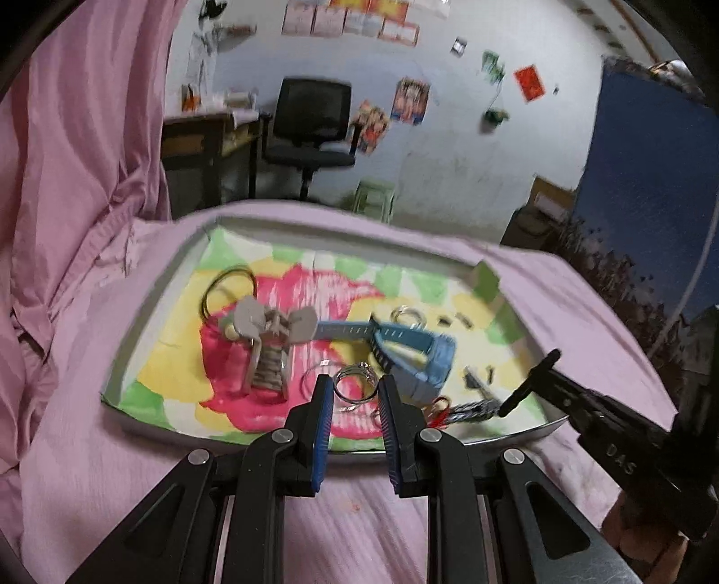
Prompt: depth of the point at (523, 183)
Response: 207 cm

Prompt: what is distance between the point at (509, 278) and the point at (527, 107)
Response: 241 cm

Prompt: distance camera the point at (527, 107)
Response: 156 cm

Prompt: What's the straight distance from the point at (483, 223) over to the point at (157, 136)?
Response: 254 cm

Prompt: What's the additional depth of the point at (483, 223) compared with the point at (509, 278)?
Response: 187 cm

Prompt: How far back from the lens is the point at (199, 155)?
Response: 64 cm

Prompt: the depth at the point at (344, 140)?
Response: 155 cm

